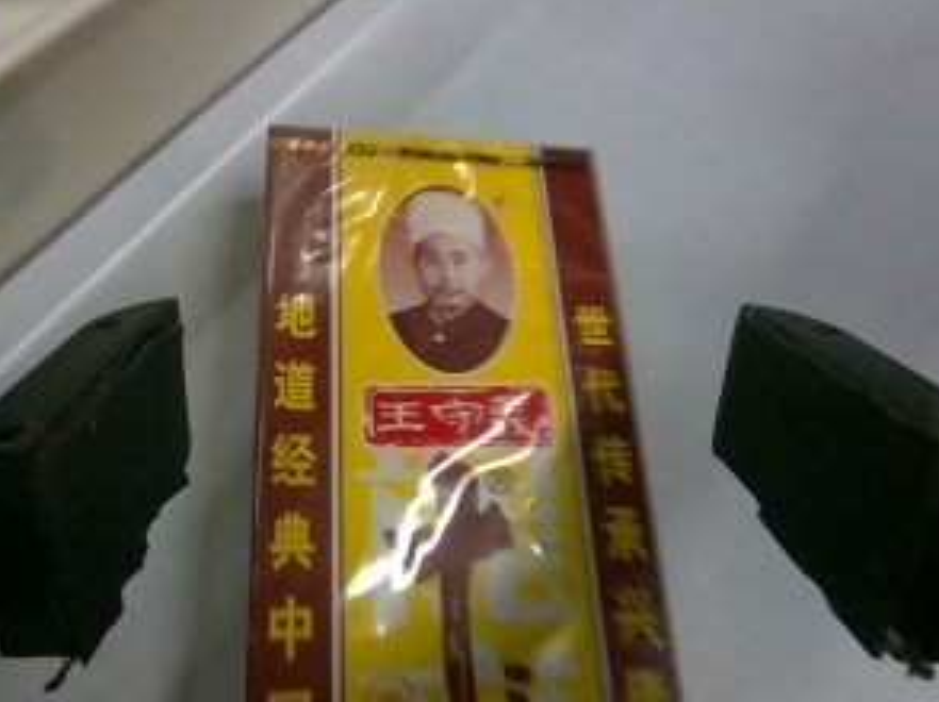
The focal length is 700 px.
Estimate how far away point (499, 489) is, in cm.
9.9
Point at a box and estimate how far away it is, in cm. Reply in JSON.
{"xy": [458, 579], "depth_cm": 9.4}
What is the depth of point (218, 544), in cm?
11.3
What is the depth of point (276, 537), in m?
0.09
